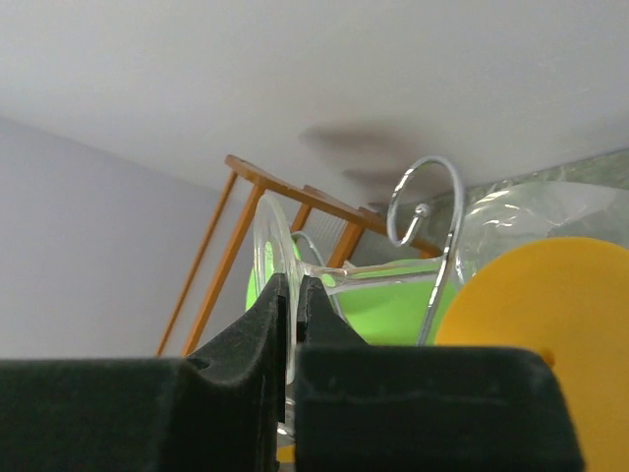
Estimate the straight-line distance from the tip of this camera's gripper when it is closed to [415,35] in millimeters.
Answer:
296

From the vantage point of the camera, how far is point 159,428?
0.103ft

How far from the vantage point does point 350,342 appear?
8.8 centimetres

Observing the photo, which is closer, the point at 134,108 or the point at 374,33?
the point at 374,33

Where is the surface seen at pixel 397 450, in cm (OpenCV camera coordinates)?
(0.6, 1.5, 3.0)

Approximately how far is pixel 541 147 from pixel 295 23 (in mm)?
306

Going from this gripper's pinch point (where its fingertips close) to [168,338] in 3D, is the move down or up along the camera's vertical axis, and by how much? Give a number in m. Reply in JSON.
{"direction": "down", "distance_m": 0.113}

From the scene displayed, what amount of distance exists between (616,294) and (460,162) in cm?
46.4

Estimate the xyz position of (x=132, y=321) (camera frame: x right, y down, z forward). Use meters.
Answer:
(-0.310, 0.144, 0.723)

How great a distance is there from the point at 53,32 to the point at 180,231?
40.2 cm

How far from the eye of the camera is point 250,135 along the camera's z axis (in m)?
0.59

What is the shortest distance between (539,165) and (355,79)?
254 mm

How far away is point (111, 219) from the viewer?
28.48 inches

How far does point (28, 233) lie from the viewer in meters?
0.65

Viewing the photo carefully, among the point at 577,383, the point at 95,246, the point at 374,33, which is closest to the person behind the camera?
the point at 577,383

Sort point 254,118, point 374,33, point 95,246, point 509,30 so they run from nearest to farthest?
1. point 509,30
2. point 374,33
3. point 254,118
4. point 95,246

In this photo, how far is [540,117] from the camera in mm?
431

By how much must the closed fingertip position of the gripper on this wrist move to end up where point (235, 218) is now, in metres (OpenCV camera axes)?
(-0.089, -0.039, 0.360)

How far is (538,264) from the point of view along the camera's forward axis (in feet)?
0.43

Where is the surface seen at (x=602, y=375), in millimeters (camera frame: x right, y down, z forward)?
(71, 34, 103)

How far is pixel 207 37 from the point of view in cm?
41.2

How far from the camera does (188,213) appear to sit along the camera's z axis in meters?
0.80

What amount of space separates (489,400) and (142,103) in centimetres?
60.5

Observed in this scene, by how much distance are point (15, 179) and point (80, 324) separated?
246mm

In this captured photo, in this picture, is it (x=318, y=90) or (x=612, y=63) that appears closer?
(x=612, y=63)

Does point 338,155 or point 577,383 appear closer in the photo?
point 577,383

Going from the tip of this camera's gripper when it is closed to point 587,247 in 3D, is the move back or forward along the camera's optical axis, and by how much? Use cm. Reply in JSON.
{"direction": "back", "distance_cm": 2.9}
